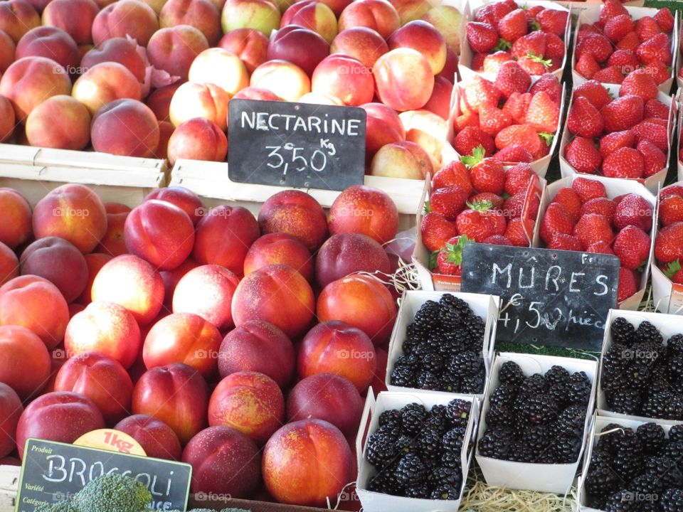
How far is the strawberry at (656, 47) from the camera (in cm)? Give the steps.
Endpoints: (636, 50), (671, 50)
Actual size ≈ 12.3 cm
Apparent size = 671 − 636 = 35 px
Focal length ≈ 800 px
Distance = focal length × actual size / apparent size = 800 × 12.3 / 35 = 281.1 cm
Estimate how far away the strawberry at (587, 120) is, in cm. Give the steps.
Endpoints: (584, 96), (584, 137)
Actual size ≈ 12.7 cm
Apparent size = 137 − 96 = 41 px
Distance = focal length × actual size / apparent size = 800 × 12.7 / 41 = 247.8 cm
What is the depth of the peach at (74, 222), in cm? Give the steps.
Endpoints: (32, 218), (107, 218)
Actual size ≈ 19.2 cm
Apparent size = 107 − 32 = 75 px
Distance = focal length × actual size / apparent size = 800 × 19.2 / 75 = 204.8 cm
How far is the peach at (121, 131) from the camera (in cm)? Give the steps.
Endpoints: (90, 128), (160, 128)
Actual size ≈ 21.6 cm
Apparent size = 160 − 90 = 70 px
Distance = focal length × actual size / apparent size = 800 × 21.6 / 70 = 246.9 cm
